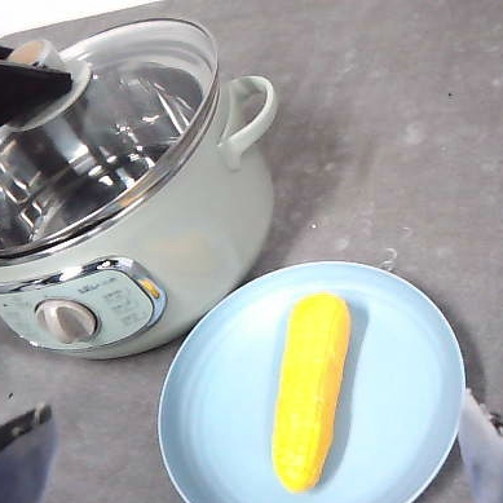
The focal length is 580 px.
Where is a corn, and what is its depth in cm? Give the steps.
Position in the image: (312, 387)
Endpoints: (292, 491), (325, 292)
Size in the image = sqrt((325 - 292)^2 + (491 - 292)^2) = 202 px
Physical size: about 12.9 cm
Distance from the camera = focal length * physical size / size in the image = 580 * 12.9 / 202 = 37.0 cm
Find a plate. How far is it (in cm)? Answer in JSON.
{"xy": [407, 338], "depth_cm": 38.4}
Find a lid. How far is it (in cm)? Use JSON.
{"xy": [144, 78], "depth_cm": 49.3}
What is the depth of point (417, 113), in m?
0.519
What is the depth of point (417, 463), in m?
0.333
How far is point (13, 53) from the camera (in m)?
0.403
